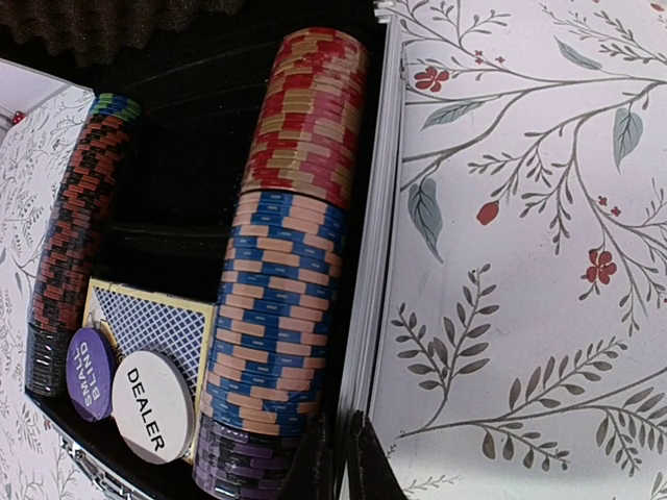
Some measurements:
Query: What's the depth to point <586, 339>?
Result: Approximately 0.099 metres.
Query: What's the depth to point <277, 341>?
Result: Approximately 0.093 metres.
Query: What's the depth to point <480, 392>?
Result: Approximately 0.108 metres.
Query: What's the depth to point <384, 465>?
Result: Approximately 0.066 metres.
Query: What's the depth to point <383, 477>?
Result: Approximately 0.061 metres.
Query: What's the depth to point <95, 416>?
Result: Approximately 0.126 metres.
